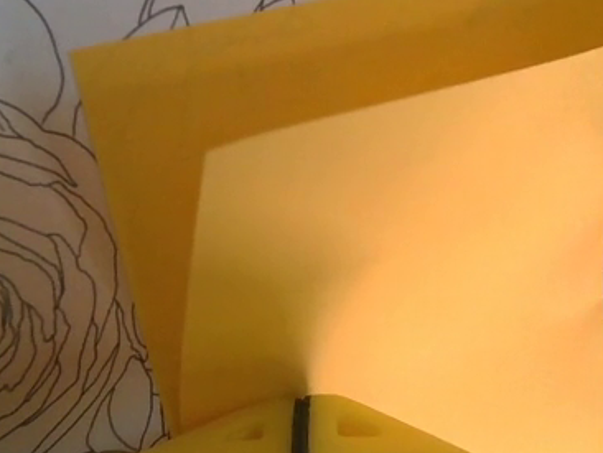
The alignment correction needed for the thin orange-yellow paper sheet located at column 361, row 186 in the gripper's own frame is 0.008 m right and 0.035 m up.
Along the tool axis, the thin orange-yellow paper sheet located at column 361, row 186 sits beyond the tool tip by 0.008 m.
